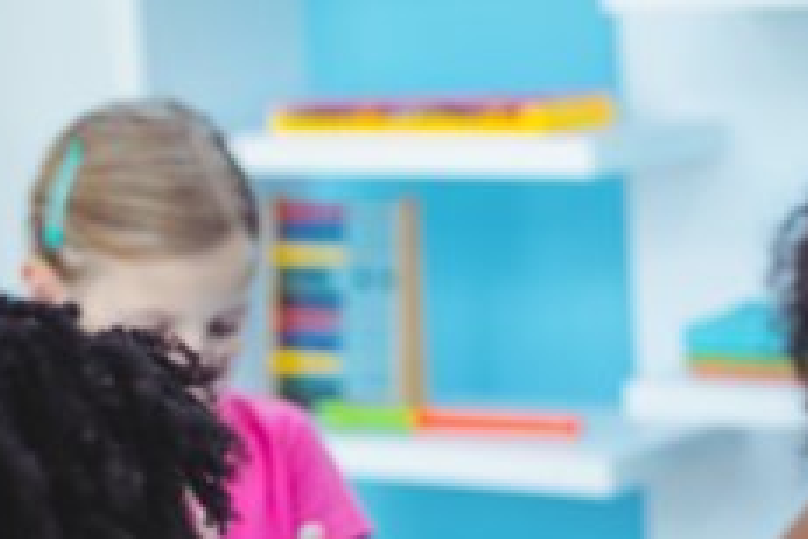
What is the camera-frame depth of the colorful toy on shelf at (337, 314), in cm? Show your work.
Edge pixels: (349, 199), (351, 404)
Actual size parallel to the image plane: about 21.1 cm
Size in the image = sqrt((351 - 349)^2 + (404 - 199)^2) = 205 px
Focal length: about 2560 px
Depth = focal length * actual size / size in the image = 2560 * 21.1 / 205 = 263.5 cm
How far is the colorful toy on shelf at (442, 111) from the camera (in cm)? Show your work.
Edge pixels: (268, 117), (616, 113)
Actual size parallel to the image plane: about 33.7 cm
Size in the image = sqrt((616 - 268)^2 + (117 - 113)^2) = 348 px
Depth = focal length * actual size / size in the image = 2560 * 33.7 / 348 = 247.9 cm
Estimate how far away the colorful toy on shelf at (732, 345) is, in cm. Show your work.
Edge pixels: (683, 340), (788, 340)
Actual size parallel to the image plane: about 10.0 cm
Size in the image = 788 - 683 = 105 px
Depth = focal length * actual size / size in the image = 2560 * 10.0 / 105 = 243.8 cm
